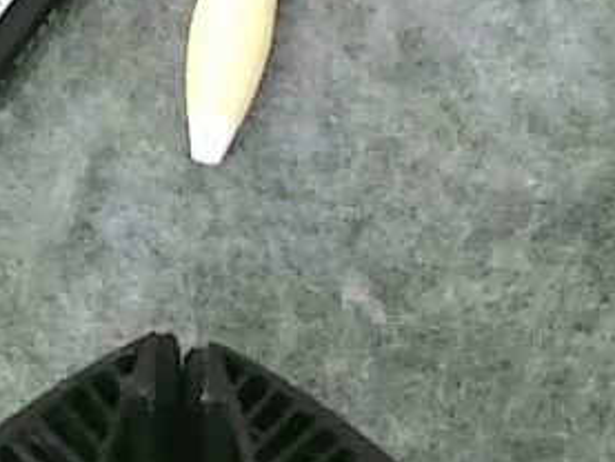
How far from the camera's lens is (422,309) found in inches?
5.80

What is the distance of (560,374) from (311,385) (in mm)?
36

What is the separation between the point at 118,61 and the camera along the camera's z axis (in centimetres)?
14.6

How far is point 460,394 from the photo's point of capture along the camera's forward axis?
14.3 cm

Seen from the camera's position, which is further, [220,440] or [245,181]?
[245,181]

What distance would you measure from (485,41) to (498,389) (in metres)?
0.05

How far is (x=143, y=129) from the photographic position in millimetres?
144

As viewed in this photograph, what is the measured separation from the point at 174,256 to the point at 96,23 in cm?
3.7

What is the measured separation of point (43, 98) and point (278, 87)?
0.114 feet

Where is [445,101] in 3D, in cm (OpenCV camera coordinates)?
(2.1, -2.0, 15.1)

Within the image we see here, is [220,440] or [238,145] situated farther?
[238,145]

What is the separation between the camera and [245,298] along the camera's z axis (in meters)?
0.15

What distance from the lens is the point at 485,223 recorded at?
14.9 centimetres

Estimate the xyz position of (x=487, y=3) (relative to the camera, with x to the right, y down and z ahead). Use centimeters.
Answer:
(2.7, -3.5, 15.4)

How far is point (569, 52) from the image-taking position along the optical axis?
0.15 m

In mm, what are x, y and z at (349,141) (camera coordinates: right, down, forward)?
(6, -13, 150)

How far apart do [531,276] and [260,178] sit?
42mm

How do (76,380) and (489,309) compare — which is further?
(489,309)

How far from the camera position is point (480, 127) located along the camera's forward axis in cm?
15.1

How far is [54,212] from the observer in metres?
0.14

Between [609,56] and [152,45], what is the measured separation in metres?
0.07
